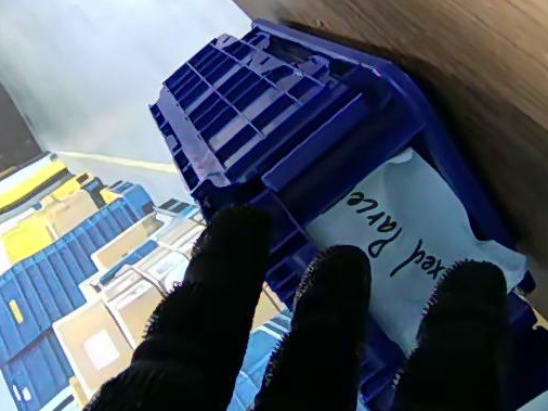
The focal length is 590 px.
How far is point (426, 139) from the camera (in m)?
0.333
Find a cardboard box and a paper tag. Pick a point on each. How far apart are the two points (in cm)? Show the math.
Cardboard box: pixel (137, 233), depth ≈ 66.6 cm
Paper tag: pixel (401, 215), depth ≈ 35.7 cm
Offset across the image ≈ 24.1 cm
Depth offset = 66.6 − 35.7 = 30.9 cm
Total distance = √(offset across the image² + depth offset²) = √(24.1² + 30.9²) = 39.2 cm
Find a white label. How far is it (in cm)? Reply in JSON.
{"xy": [103, 352], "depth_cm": 58.9}
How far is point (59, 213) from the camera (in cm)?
70.4
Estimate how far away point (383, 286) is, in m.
0.368
